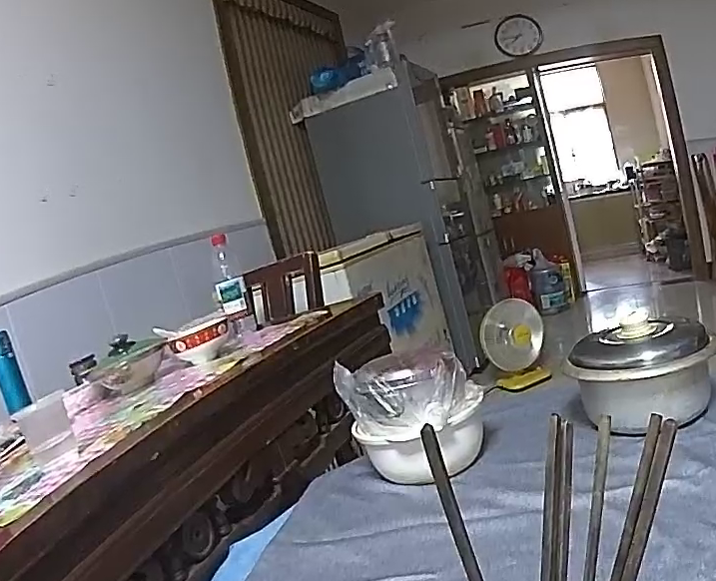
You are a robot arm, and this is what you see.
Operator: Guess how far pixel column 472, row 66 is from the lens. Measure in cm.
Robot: Roughly 481.0cm from the viewpoint.
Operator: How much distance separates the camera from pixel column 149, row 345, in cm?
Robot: Roughly 108.0cm from the viewpoint.
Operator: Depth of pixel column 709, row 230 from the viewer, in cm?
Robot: Maybe 426.5cm.
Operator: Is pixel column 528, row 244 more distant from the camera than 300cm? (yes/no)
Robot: yes
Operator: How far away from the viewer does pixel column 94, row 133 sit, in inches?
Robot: Somewhere near 79.9in.
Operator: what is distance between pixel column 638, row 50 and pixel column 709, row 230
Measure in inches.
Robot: 61.7in
